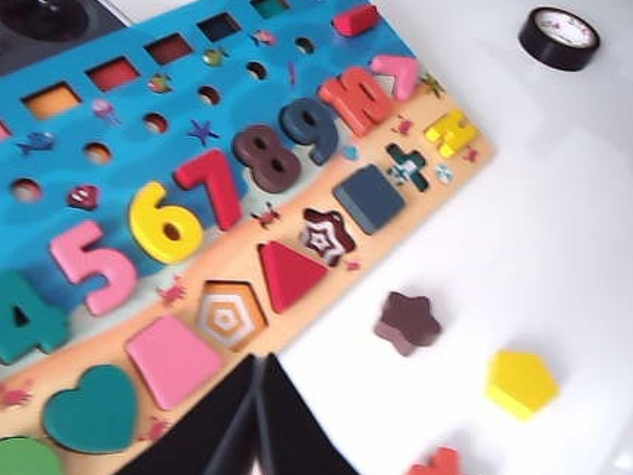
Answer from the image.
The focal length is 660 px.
In this picture, the tape roll is positioned, with respect to the pink square block at pixel [173, 359], to the right.
To place the cube at pixel [369, 197] at the tape roll, the robot would have to move it horizontally to the right in the image.
Considering only the image's vertical axis, the way the tape roll lies from the cube at pixel [369, 197] is up.
Along the image's vertical axis, the cube at pixel [369, 197] is displaced from the pink square block at pixel [173, 359] in this direction: up.
Pushing the tape roll to the cube at pixel [369, 197] moves it, in depth from the camera, closer
toward the tape roll, the camera-relative depth direction for the pink square block at pixel [173, 359]: farther
